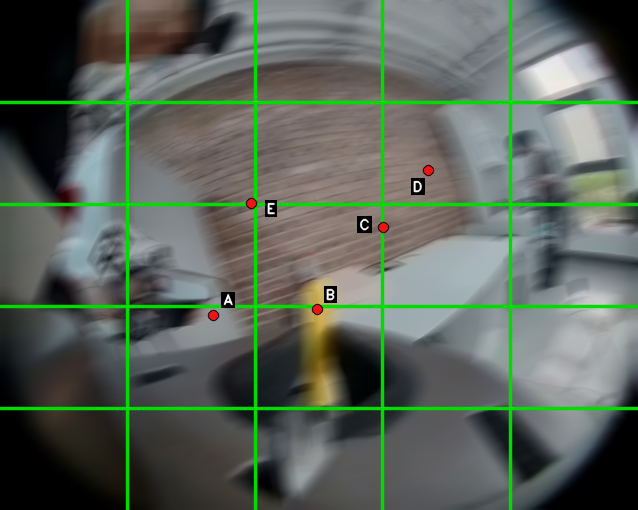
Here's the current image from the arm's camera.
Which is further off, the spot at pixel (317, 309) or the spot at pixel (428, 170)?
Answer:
The spot at pixel (428, 170)
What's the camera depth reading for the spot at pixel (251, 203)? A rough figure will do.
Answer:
804 millimeters
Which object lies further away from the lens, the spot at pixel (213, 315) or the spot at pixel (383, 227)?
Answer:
The spot at pixel (383, 227)
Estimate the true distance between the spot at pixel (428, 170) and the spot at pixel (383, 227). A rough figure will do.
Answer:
730 millimeters
